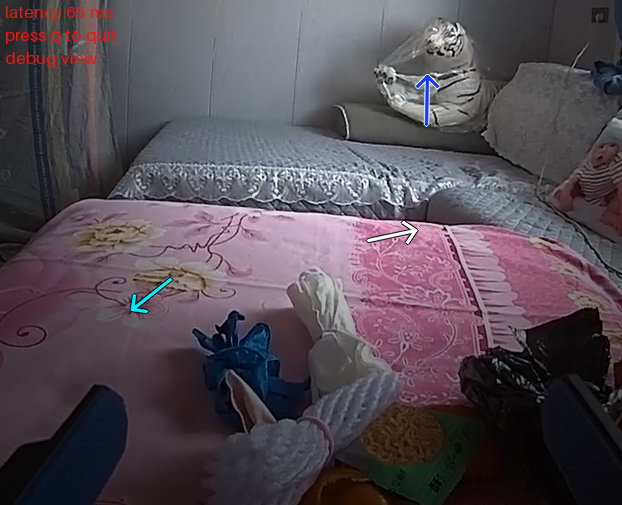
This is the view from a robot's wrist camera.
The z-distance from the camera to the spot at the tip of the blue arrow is 221.4 cm.
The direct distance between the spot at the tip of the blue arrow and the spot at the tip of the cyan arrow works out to 207.0 cm.
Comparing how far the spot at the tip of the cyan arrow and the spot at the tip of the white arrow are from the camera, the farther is the spot at the tip of the white arrow.
